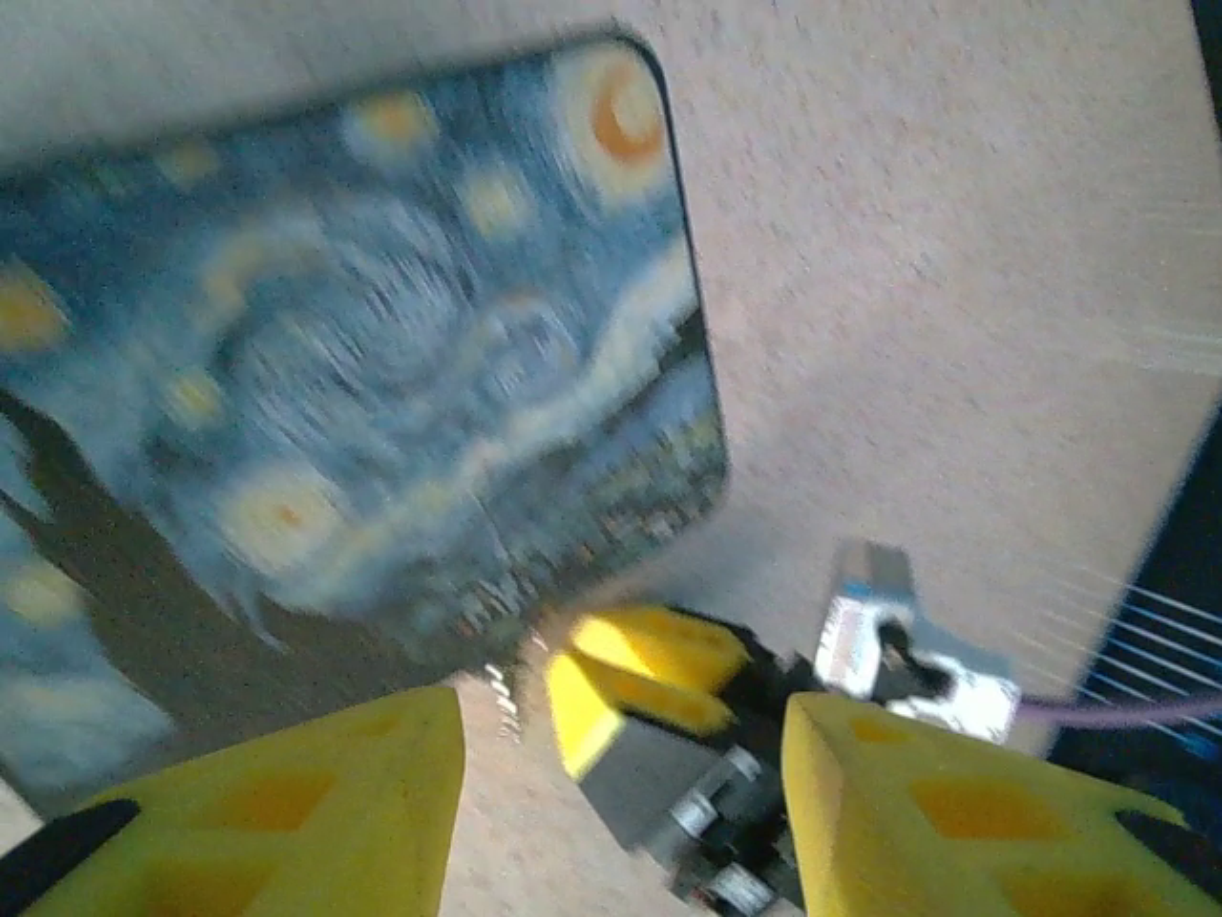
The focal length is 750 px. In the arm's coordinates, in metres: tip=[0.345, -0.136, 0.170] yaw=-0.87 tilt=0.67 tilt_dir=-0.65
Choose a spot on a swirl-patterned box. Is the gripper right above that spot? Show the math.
Swirl-patterned box: at (346, 384)
Going straight down, the gripper lands at: (378, 514)
Error right in the image ≈ -0.003 m
Error up in the image ≈ 0.029 m
Image right, in the arm's axes = (cos(yaw), sin(yaw)) = (cos(-0.87), sin(-0.87)) = (0.645, -0.764)
Image up, in the arm's axes = (-sin(yaw), cos(yaw)) = (0.764, 0.645)
Move = error right · image right + error up · image up = -0.003 · (0.645, -0.764) + 0.029 · (0.764, 0.645) = (0.020, 0.021) m
Target = tip + move = (0.345, -0.136) + (0.020, 0.021) = (0.365, -0.115) m
Length of the move = √(0.020² + 0.021²) = 0.029 m
Lined up (within 0.02 m)? 0.029 ≥ 0.02, so no
